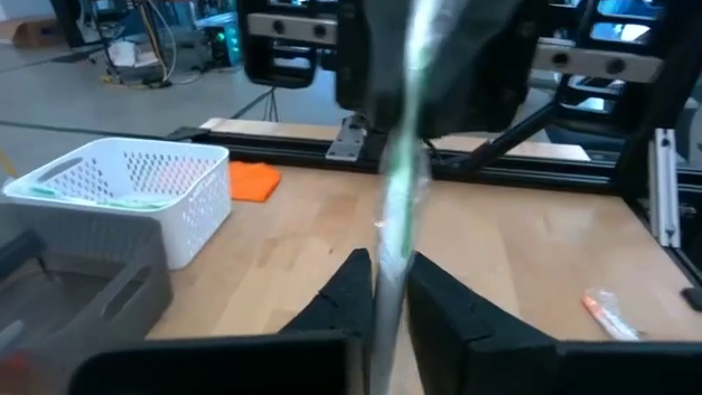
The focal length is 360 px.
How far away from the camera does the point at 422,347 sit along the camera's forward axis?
8.3cm

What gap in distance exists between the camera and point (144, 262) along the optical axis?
30.4 centimetres

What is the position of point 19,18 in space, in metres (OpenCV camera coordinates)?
(-4.322, -2.336, 4.752)

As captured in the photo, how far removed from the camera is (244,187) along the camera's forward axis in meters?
0.533

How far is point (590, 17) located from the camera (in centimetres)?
14.2

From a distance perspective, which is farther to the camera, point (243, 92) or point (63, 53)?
point (63, 53)

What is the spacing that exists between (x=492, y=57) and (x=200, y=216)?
0.356m

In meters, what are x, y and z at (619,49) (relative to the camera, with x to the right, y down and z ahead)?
(0.104, -0.057, 0.139)

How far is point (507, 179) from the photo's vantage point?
1.774 ft

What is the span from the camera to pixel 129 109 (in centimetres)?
332.1

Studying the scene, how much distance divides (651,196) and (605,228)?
72mm

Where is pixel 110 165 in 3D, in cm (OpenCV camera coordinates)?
(-32.5, -4.4, 48.8)

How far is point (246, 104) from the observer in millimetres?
3410

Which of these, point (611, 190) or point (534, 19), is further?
point (611, 190)

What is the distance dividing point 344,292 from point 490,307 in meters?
0.029

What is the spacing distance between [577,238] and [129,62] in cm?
466.1

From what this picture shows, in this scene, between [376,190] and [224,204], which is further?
[376,190]

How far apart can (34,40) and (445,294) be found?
22.773 feet

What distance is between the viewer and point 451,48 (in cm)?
9.9

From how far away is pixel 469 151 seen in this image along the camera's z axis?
586mm

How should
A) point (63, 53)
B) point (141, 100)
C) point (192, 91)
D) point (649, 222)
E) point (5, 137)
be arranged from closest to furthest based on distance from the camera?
1. point (649, 222)
2. point (5, 137)
3. point (141, 100)
4. point (192, 91)
5. point (63, 53)

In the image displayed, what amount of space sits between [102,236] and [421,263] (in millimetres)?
382

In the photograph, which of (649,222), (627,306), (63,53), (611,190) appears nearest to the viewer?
(627,306)
